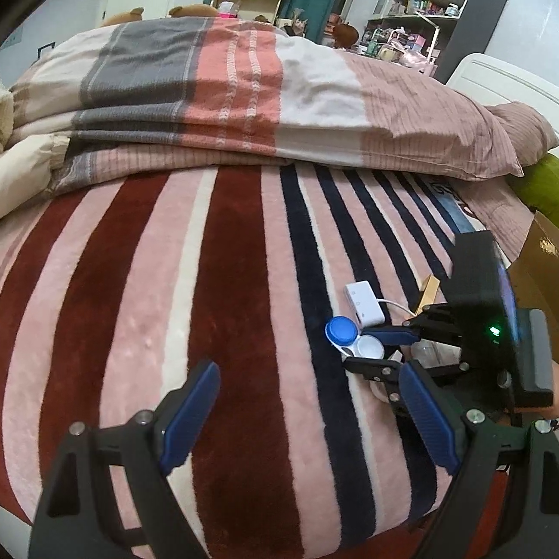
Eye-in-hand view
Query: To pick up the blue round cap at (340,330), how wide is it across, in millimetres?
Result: 31 millimetres.
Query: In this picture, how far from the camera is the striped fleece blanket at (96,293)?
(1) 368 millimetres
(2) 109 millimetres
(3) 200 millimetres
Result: (3)
